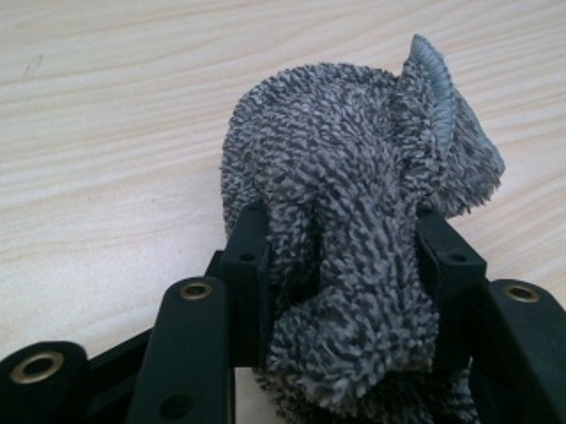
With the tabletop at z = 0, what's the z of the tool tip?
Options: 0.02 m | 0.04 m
0.04 m
